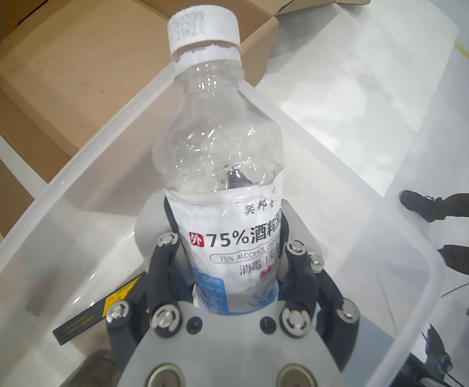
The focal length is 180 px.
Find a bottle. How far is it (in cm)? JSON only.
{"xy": [218, 156], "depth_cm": 7.0}
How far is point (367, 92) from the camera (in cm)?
21.6
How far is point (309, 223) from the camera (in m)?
0.186
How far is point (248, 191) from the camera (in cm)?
7.2
